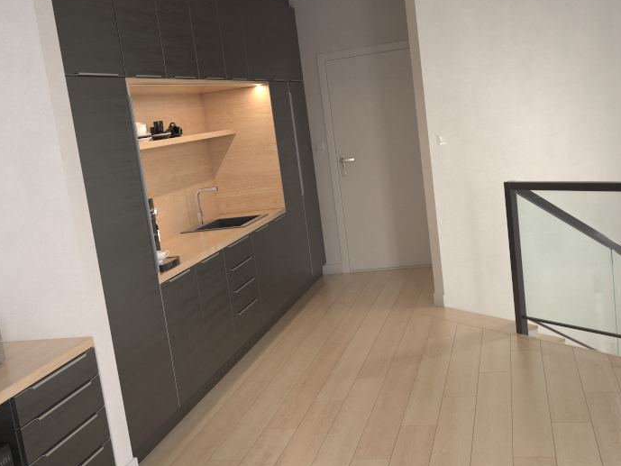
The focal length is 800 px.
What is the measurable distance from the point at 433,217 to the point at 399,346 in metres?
1.23

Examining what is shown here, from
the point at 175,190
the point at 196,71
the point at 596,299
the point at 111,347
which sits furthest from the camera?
the point at 175,190

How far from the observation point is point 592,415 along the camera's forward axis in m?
3.85

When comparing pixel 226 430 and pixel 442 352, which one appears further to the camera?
pixel 442 352

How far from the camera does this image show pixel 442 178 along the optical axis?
608 centimetres

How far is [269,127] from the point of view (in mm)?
6637

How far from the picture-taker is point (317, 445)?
3.88 metres

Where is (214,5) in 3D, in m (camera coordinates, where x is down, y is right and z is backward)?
(-1.54, -0.66, -5.48)

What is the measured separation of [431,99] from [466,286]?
1.47 metres

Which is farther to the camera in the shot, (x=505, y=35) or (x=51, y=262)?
(x=505, y=35)

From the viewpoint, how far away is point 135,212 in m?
4.05

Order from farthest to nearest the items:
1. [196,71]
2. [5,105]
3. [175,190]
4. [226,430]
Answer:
[175,190]
[196,71]
[226,430]
[5,105]

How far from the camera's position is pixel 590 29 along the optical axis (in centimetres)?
682

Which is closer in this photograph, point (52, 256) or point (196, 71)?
point (52, 256)

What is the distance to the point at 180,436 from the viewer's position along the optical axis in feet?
13.8

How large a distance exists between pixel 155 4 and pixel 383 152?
357 centimetres

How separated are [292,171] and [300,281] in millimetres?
970

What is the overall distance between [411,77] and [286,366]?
11.3 ft

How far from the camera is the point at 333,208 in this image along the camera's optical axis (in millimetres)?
7899

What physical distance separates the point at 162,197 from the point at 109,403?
7.94ft

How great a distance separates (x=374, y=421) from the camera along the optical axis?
13.5 ft

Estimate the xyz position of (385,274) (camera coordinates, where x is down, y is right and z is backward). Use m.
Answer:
(0.40, 0.71, -7.64)

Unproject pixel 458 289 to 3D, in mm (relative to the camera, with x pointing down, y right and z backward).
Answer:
(442, 1146, -6235)
